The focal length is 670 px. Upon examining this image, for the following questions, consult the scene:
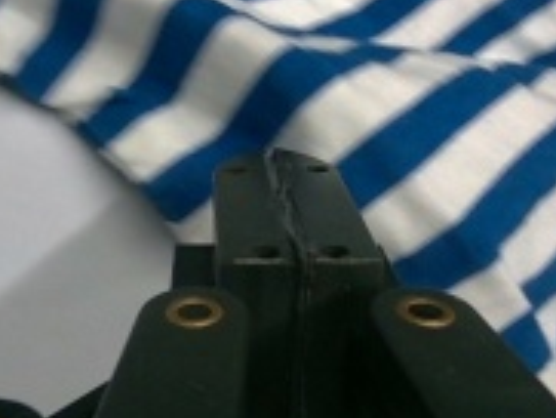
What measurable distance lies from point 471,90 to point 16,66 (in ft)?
0.337

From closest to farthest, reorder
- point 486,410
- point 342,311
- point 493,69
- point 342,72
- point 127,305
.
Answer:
point 486,410, point 342,311, point 127,305, point 342,72, point 493,69

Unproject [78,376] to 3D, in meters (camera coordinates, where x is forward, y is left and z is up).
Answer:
(0.101, 0.031, -0.026)

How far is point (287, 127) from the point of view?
4.86 inches

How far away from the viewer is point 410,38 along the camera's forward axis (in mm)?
165

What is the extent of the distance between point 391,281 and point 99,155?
0.195 feet

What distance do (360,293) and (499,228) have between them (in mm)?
75

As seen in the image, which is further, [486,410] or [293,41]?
[293,41]

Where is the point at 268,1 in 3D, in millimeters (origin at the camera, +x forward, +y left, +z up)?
(150, 2, 46)

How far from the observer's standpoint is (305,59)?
127 mm

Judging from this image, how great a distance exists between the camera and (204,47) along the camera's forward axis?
0.417 ft

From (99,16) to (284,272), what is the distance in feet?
0.228

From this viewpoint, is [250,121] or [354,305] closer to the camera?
[354,305]

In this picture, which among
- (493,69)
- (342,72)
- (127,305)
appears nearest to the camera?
(127,305)

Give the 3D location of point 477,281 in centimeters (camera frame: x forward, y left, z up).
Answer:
(13.3, -3.8, -1.4)

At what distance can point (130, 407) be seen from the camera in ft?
0.196

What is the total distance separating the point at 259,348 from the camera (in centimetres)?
8.4

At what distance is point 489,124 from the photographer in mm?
161

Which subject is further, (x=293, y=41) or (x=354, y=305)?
(x=293, y=41)

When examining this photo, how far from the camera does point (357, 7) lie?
161 millimetres

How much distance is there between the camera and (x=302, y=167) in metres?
0.111

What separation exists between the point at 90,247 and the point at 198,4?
51 mm
